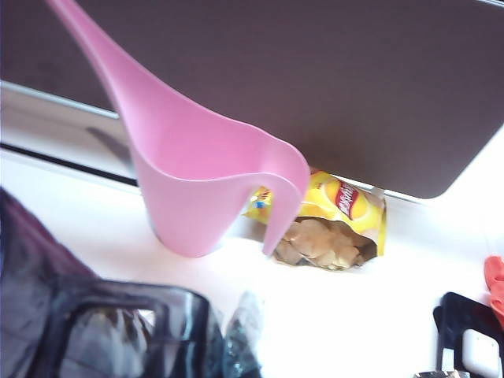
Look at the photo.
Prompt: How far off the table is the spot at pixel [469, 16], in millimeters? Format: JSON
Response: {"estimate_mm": 326}

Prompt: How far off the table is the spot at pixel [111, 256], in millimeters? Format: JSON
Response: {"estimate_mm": 0}

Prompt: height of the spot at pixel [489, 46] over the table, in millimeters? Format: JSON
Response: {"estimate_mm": 301}

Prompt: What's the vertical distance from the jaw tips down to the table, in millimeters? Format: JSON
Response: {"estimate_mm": 355}

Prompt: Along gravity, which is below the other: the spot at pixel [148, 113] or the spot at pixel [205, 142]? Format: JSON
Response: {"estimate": "spot at pixel [205, 142]"}

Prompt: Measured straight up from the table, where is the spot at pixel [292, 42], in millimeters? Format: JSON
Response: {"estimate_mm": 239}

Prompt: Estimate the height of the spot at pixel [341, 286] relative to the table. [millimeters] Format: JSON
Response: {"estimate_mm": 0}

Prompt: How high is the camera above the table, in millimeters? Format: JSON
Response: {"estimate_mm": 450}

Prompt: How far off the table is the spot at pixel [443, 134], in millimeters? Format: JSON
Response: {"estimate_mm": 164}

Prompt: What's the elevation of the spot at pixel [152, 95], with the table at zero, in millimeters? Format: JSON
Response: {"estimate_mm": 202}

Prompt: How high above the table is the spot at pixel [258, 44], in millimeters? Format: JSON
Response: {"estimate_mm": 224}

